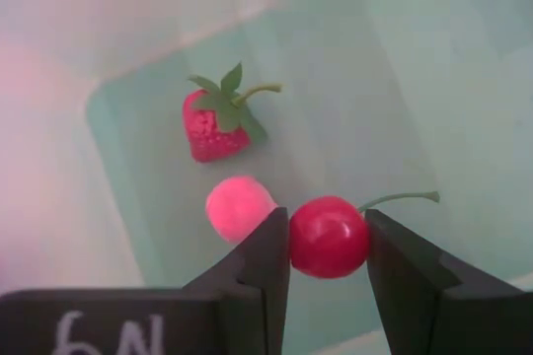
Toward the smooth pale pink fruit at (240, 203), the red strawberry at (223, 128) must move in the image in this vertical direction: down.
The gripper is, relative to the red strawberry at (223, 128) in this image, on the right.
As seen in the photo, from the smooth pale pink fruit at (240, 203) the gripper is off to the right.
